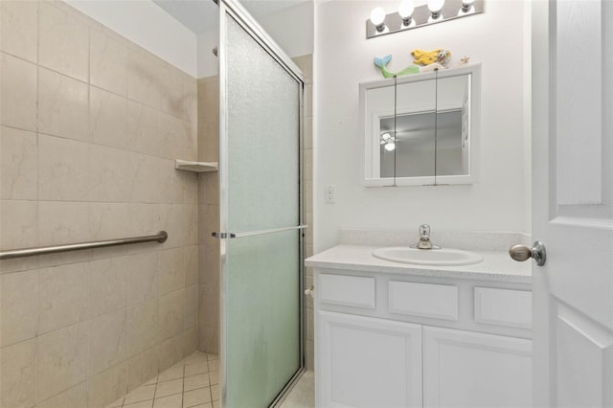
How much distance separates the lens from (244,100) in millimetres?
1241

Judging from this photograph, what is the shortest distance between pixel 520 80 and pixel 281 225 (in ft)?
4.71

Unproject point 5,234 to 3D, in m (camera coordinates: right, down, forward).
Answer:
(-1.24, 0.12, 1.18)

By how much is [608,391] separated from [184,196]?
7.06ft

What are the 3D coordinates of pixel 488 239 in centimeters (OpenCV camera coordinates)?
(94, 19, 148)

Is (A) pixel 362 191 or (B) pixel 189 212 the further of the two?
(B) pixel 189 212

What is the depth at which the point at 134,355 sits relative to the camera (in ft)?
5.57

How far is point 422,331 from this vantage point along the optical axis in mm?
1134

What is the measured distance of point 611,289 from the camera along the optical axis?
0.42m

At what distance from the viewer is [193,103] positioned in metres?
2.19

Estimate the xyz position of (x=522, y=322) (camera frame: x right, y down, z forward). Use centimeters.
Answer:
(76, 42, 100)

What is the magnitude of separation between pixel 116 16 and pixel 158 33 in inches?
11.8

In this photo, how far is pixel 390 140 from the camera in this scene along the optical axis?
167cm

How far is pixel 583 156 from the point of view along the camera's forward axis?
1.63 feet

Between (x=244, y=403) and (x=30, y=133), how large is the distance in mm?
1507

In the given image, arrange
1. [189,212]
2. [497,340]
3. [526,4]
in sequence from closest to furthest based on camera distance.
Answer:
1. [497,340]
2. [526,4]
3. [189,212]

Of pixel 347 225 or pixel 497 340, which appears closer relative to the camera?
pixel 497 340

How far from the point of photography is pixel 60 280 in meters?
1.37

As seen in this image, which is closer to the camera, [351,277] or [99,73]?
[351,277]

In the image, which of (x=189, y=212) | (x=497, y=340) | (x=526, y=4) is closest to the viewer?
(x=497, y=340)

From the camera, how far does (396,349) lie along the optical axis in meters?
1.17

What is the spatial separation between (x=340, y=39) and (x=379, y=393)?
1932mm

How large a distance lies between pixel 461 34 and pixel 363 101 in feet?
1.99
